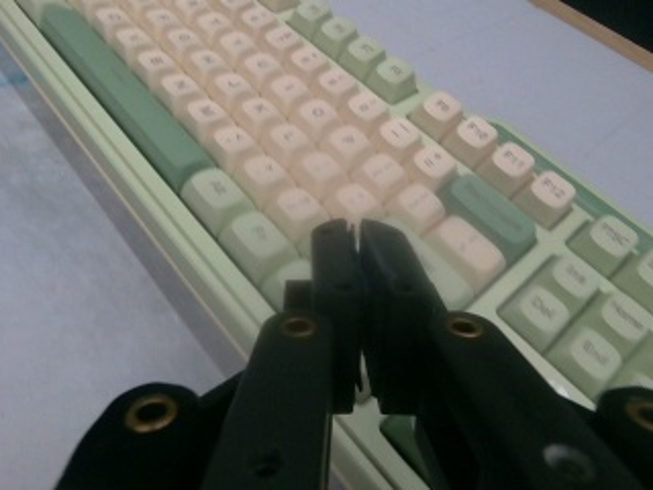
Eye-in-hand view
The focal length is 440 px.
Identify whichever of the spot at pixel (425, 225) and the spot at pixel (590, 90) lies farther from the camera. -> The spot at pixel (590, 90)
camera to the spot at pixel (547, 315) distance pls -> 143 mm
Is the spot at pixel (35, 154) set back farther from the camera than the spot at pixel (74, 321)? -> Yep
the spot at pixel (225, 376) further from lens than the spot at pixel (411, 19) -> Nope
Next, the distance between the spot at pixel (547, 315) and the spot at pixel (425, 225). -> 49 mm
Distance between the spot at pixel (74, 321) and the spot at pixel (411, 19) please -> 295 mm
